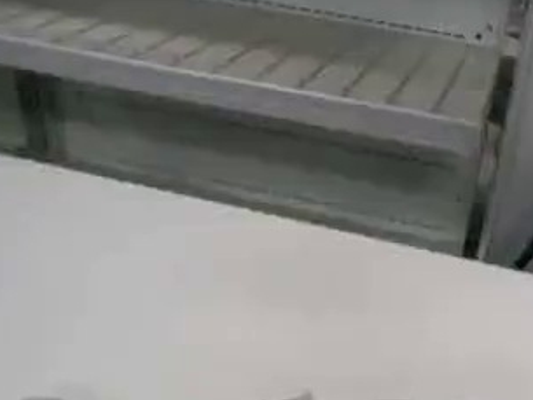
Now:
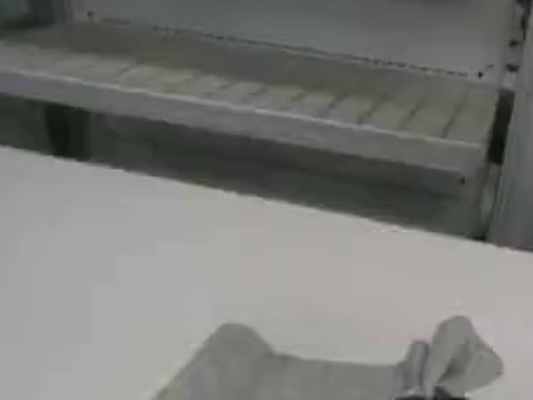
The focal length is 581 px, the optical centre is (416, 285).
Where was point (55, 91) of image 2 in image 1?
[11, 55]
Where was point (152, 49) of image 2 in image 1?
[122, 5]
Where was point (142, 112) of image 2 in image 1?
[108, 79]
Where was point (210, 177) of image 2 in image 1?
[191, 143]
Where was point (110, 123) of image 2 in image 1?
[83, 84]
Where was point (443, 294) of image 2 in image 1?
[425, 334]
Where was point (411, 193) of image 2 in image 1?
[403, 163]
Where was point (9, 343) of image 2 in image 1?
out of view
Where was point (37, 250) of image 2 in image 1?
out of view
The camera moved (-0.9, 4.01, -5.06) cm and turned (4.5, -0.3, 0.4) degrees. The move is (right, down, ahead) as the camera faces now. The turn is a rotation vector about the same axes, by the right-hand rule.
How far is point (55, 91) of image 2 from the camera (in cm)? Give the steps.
Same point in image 1: (11, 55)
Lens distortion: too large to triangulate
Estimated depth ≈ 84.0 cm
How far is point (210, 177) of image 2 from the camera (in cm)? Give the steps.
Same point in image 1: (191, 143)
Lens distortion: small
With the camera's turn undone = (191, 143) rotated by (-4.5, 0.3, -0.4) degrees = (197, 192)
Shift in y = 192 - 177 = 15 px
Pixels from centre = 192 - 285 = -93 px
Depth = (focal length · move down - pixels from centre · move ahead) / shift = (581 · 4.01 - (-93) · (-5.06)) / 15 = (2329.81 - 470.58) / 15 = 1859.23 / 15 = 123.9 cm
